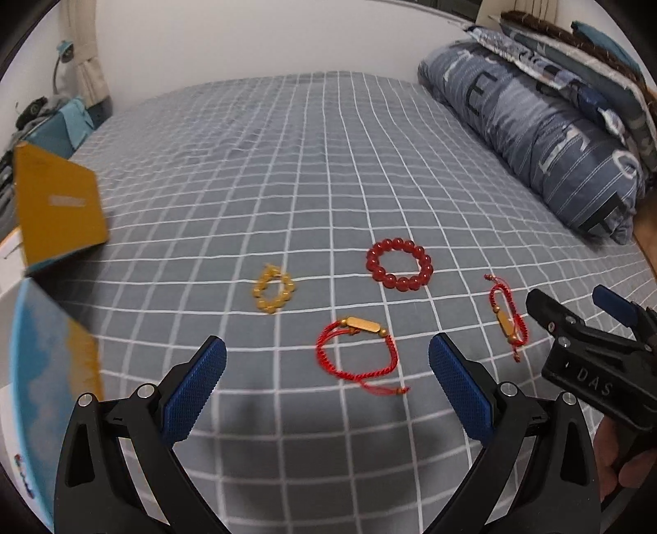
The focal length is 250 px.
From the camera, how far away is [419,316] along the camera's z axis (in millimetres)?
223

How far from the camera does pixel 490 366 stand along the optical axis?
0.618ft

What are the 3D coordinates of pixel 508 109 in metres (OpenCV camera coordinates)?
(0.445, -0.391, 0.398)

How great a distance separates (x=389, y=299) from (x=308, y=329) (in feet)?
0.27

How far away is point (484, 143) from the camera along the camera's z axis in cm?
57.1

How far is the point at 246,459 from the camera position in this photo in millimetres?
139

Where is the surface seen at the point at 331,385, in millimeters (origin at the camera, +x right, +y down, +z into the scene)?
(4, 89, 180)

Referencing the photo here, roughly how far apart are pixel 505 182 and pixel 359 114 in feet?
1.38

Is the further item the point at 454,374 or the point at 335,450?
the point at 335,450

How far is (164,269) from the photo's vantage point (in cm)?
24.7

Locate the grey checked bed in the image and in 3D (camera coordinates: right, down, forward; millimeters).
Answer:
(288, 164), at (-67, -182, 410)

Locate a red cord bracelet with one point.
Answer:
[356, 357]

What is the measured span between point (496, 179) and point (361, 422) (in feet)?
1.79

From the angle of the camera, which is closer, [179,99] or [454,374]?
[454,374]

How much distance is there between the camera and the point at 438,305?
231 mm

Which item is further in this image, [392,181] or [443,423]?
[392,181]

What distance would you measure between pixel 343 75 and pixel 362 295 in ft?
2.96

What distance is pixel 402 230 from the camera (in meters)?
0.30

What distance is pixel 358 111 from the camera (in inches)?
24.05
